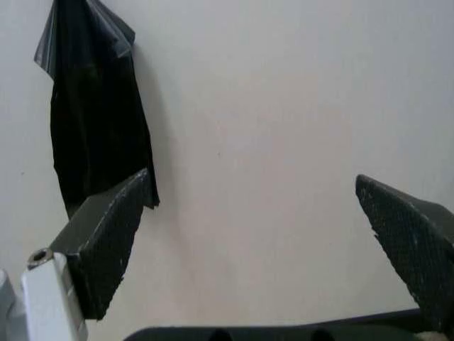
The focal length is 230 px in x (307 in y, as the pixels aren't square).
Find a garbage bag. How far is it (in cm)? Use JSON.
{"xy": [101, 145], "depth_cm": 47.6}
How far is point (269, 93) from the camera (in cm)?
47.6
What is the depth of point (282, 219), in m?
0.539
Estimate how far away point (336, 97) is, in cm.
46.6
